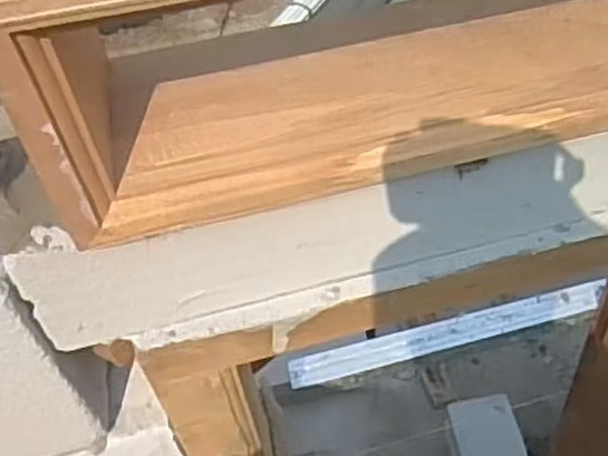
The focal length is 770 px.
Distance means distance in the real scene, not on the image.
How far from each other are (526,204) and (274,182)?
0.612ft

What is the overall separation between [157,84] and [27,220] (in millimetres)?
103

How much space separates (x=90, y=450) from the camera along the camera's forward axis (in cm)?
60.3

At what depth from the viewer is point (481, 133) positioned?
0.414 meters

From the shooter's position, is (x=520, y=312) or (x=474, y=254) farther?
(x=520, y=312)

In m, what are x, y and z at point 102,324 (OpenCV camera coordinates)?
(-0.120, 0.056, 0.493)

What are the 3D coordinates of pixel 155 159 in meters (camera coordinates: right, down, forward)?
(-0.077, -0.037, 0.414)

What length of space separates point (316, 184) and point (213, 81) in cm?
9.3

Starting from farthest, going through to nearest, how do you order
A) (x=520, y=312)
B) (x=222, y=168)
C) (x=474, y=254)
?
(x=520, y=312) > (x=474, y=254) > (x=222, y=168)

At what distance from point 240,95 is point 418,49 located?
11.0 cm

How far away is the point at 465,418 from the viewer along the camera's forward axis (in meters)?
2.669

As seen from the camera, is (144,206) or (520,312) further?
(520,312)

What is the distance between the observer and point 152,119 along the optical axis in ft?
1.429

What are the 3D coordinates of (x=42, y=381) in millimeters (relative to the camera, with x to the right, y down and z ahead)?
(-159, 92, 512)

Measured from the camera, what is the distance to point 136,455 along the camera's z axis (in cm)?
62.4

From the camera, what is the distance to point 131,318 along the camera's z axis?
0.494 meters

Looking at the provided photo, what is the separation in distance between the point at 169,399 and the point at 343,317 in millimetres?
132

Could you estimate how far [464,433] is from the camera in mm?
2638

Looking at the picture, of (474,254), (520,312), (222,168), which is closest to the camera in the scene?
(222,168)

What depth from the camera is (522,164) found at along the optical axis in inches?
18.18

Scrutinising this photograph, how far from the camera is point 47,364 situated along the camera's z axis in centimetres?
49.8

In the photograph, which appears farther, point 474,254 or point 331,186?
point 474,254

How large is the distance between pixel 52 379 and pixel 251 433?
0.607 ft
